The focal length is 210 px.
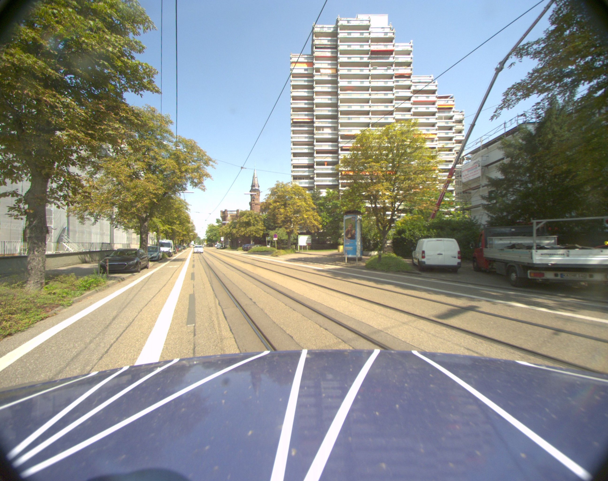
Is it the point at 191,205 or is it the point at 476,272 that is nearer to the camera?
the point at 476,272

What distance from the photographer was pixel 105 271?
409 inches

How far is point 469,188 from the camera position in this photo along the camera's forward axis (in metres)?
23.6

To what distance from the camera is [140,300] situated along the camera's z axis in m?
6.53

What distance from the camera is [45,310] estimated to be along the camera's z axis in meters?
5.30

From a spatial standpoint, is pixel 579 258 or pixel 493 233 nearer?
pixel 579 258

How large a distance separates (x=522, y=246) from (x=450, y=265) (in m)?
2.95

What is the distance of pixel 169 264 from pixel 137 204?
5.43 meters

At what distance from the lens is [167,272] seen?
1352 cm

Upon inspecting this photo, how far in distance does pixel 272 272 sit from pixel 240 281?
307 centimetres

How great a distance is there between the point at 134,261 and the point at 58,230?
23.5 metres

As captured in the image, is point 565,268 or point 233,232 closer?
point 565,268

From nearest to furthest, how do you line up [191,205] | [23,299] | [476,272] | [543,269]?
[23,299]
[543,269]
[476,272]
[191,205]

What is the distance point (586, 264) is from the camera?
18.9 ft

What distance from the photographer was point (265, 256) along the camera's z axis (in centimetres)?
2954

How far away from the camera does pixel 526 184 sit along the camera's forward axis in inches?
470

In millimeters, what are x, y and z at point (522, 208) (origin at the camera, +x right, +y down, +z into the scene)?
(11537, -1834, 11330)

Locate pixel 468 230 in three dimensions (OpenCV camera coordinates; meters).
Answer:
(13.08, -0.95, 17.10)

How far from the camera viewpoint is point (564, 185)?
417 inches

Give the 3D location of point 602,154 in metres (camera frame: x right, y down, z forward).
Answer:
(9.34, -2.76, 6.71)

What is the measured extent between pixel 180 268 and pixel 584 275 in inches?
759

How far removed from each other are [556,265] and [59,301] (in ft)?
45.9

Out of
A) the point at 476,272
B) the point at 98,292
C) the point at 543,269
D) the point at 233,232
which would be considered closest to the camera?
the point at 543,269
